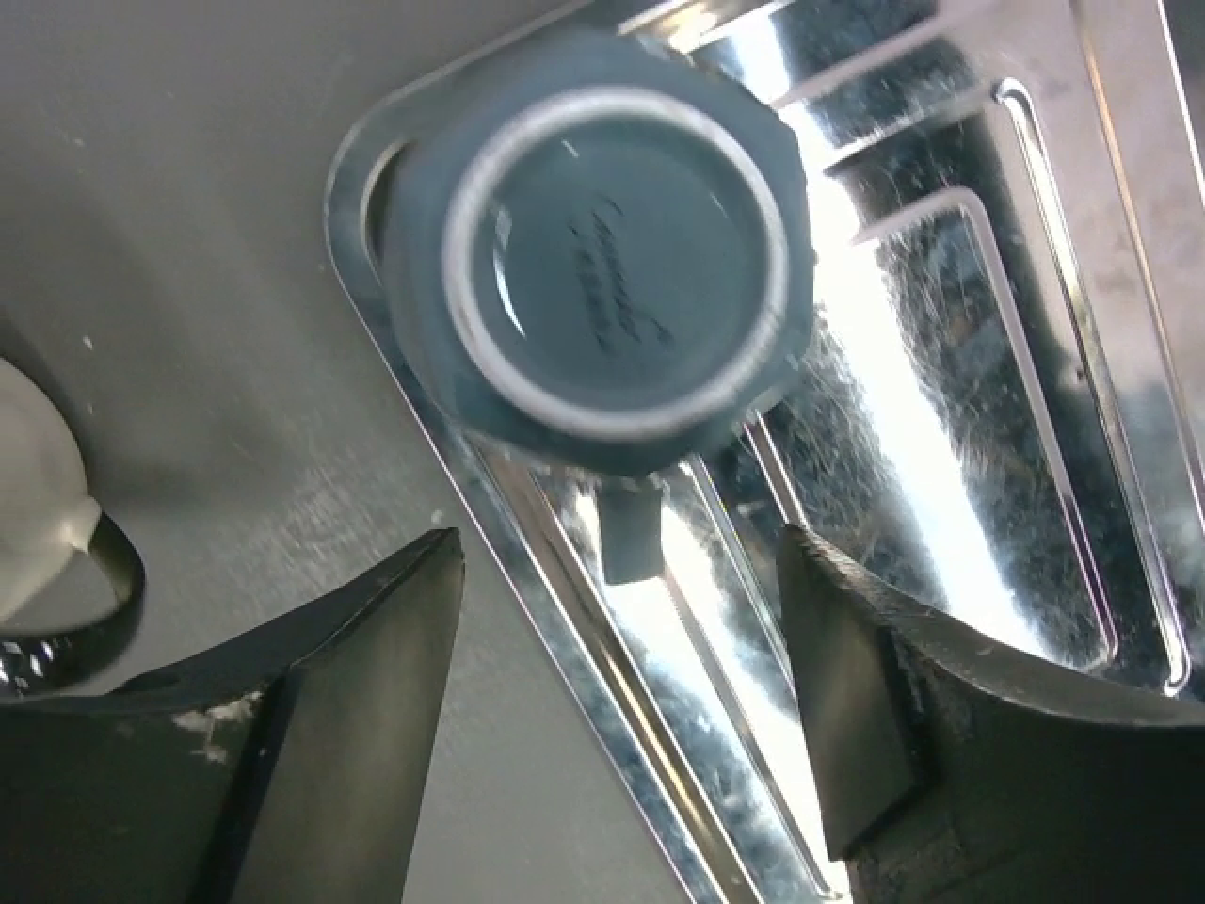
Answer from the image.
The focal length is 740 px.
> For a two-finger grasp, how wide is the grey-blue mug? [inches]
2.4 in
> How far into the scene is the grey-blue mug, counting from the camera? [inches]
4.0 in
